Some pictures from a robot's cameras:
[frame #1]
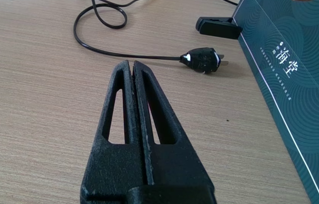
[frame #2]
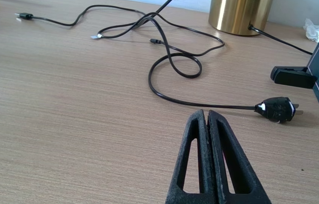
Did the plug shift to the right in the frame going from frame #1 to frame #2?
Yes.
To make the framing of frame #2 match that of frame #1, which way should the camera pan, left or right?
Right.
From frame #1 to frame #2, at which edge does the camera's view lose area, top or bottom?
Bottom.
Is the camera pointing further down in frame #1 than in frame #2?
Yes.
